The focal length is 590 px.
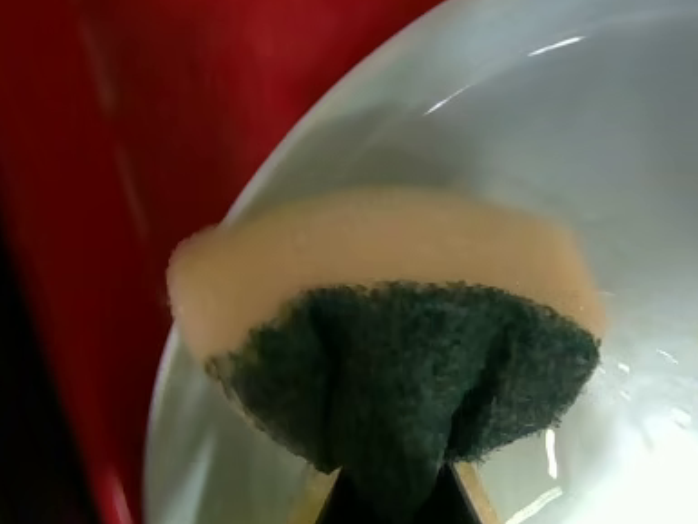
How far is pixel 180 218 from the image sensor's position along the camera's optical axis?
0.10 metres

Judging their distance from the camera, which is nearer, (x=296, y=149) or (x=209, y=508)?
(x=296, y=149)

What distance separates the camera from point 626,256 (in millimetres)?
104

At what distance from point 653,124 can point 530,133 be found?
0.02 m

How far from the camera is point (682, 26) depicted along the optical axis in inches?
3.57

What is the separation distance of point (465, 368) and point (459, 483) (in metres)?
0.02

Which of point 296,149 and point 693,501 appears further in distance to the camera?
point 693,501

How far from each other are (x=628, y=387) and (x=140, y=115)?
0.334 ft

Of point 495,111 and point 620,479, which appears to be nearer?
point 495,111

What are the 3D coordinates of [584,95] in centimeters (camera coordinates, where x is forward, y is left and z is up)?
(9.5, -3.9, 2.8)

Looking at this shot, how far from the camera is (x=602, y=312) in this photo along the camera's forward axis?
0.11 metres

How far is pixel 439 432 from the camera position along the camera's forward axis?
84 mm

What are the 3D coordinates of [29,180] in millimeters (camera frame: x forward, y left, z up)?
(99, 50, 13)

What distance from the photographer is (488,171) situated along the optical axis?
0.325 ft

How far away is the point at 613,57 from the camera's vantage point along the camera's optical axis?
0.09m

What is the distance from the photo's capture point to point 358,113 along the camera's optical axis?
0.306 ft

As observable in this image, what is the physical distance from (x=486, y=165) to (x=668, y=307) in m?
0.05

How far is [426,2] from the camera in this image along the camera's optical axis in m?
0.09

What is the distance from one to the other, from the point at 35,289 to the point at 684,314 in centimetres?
11.7

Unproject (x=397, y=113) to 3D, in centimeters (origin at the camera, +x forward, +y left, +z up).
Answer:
(9.4, -0.8, 2.4)

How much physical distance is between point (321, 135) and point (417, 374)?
0.131ft
